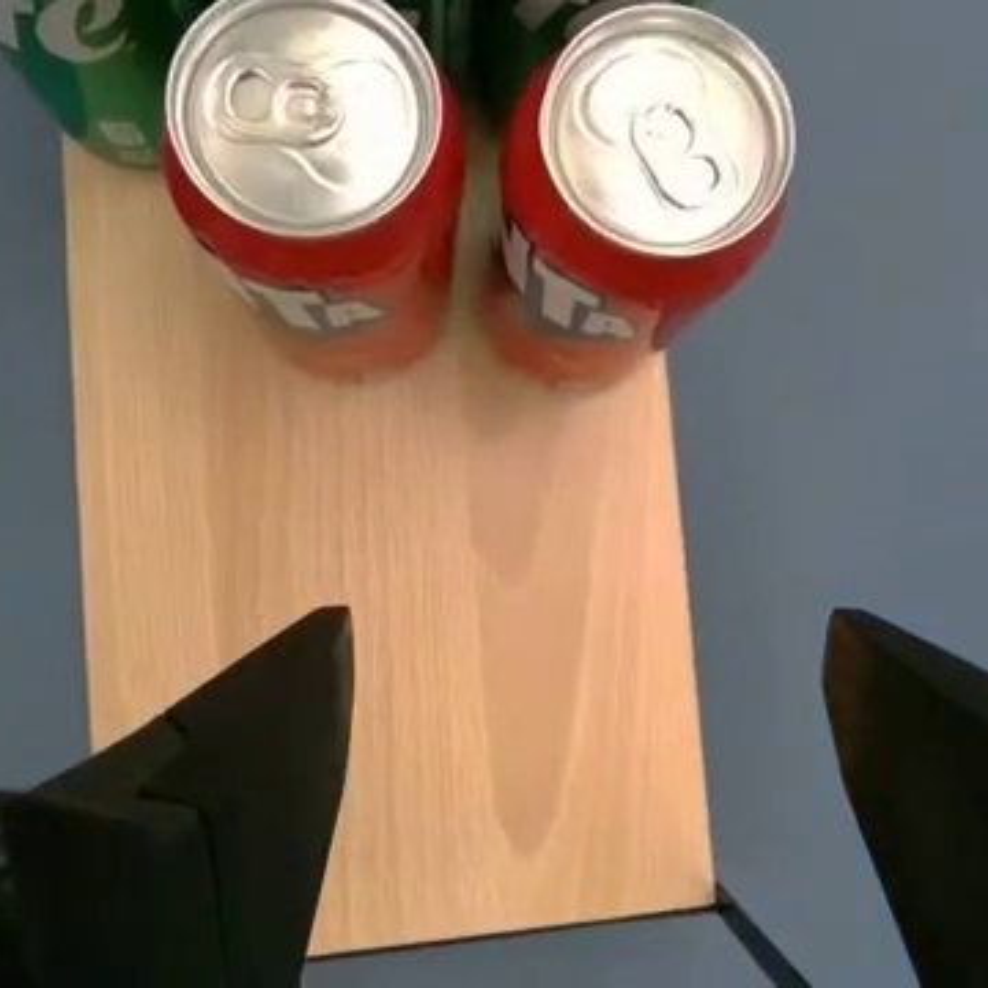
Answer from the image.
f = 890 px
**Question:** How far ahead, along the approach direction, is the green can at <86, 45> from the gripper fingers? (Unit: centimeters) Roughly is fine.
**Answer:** 14 centimeters

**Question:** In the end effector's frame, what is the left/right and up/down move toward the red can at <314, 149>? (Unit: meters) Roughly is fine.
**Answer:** Left 0.05 meters, up 0.06 meters

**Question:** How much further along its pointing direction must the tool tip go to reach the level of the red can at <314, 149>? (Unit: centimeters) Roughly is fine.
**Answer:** 9 centimeters

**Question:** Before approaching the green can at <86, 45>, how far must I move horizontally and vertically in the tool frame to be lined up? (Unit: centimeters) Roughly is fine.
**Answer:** Left 11 centimeters, up 8 centimeters

